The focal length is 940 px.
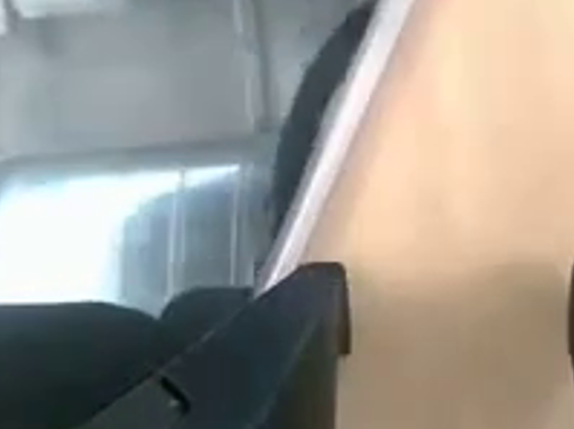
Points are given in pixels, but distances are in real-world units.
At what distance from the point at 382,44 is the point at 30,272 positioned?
54 millimetres

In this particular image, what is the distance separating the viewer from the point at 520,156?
0.119 metres

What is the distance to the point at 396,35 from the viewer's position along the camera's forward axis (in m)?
0.120

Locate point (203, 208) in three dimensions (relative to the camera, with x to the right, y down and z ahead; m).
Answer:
(-0.010, -0.001, 0.122)

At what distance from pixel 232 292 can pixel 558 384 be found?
43mm

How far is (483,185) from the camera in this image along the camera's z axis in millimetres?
119

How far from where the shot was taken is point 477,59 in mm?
119

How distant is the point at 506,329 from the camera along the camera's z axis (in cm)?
11.8

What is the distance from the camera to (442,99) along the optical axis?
0.391 feet

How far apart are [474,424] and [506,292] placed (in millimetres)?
17

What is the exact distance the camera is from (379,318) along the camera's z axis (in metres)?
0.119

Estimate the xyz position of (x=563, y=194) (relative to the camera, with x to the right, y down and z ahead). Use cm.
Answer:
(3.6, -0.3, 11.8)

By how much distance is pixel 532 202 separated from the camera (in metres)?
0.118

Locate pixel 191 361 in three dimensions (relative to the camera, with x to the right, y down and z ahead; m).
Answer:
(-0.008, 0.012, 0.080)

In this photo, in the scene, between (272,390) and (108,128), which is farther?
(108,128)

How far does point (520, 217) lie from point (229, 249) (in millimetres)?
38

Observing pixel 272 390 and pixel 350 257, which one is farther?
pixel 350 257

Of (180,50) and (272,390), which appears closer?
(272,390)

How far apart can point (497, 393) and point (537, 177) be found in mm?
28

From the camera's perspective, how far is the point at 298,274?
0.102 m
